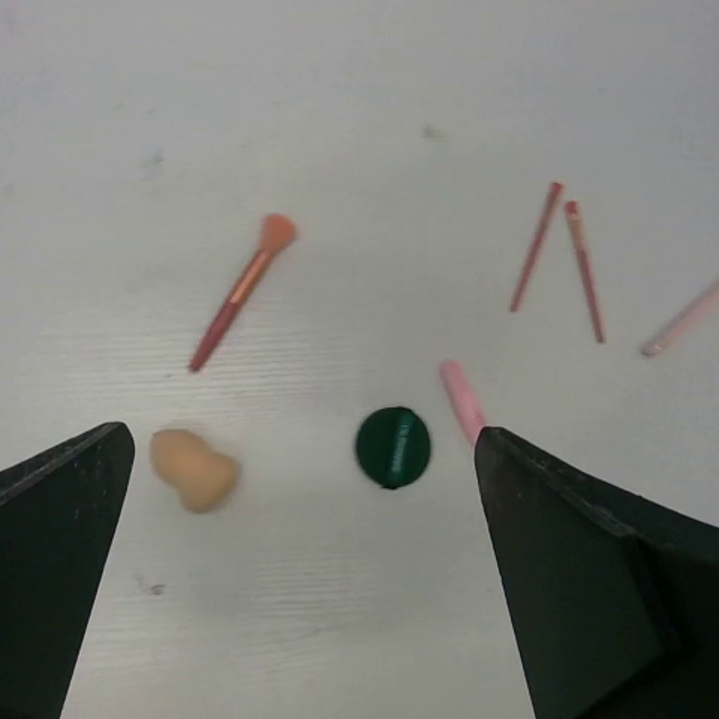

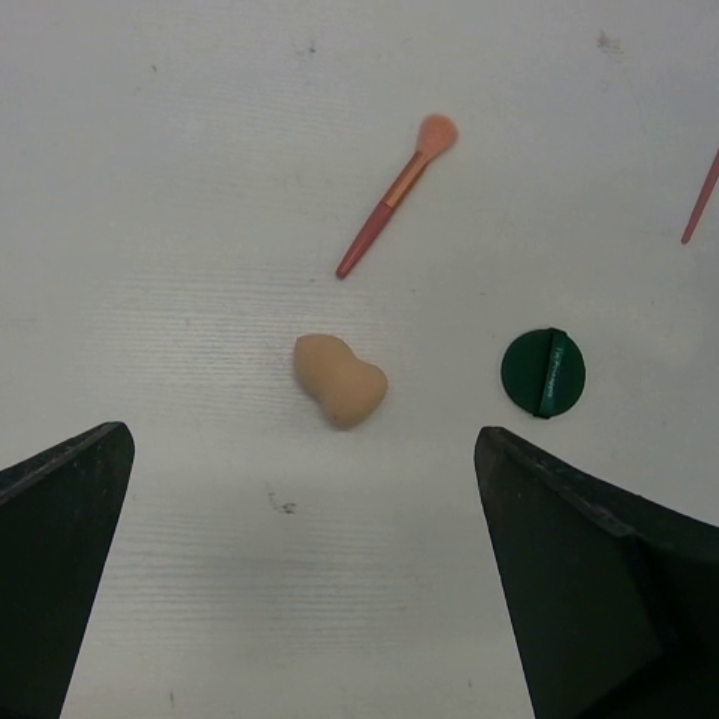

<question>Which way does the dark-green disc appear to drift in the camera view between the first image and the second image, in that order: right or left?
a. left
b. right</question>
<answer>b</answer>
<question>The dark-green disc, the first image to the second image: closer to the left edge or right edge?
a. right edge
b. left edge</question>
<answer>a</answer>
